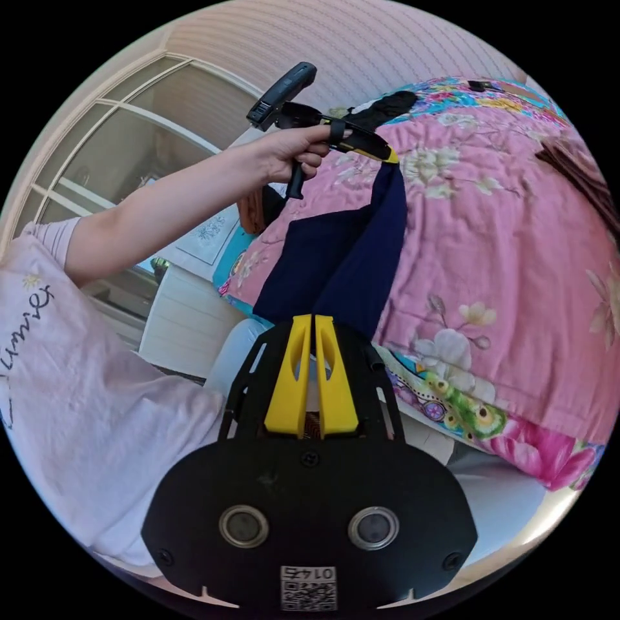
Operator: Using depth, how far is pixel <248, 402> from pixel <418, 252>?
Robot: 0.257 m.
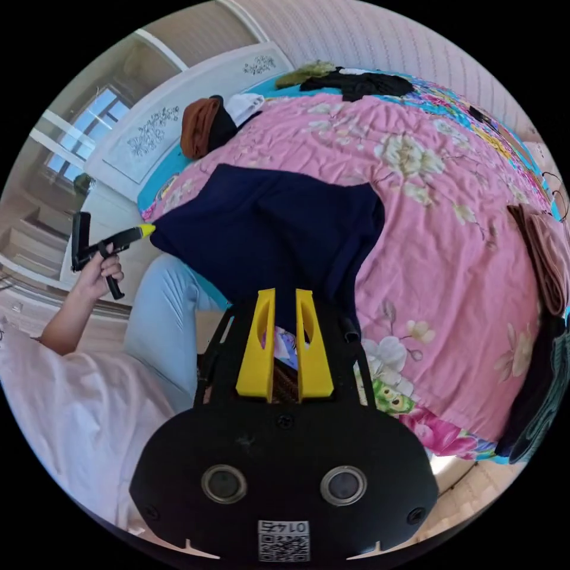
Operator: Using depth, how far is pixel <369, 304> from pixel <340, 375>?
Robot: 0.148 m.
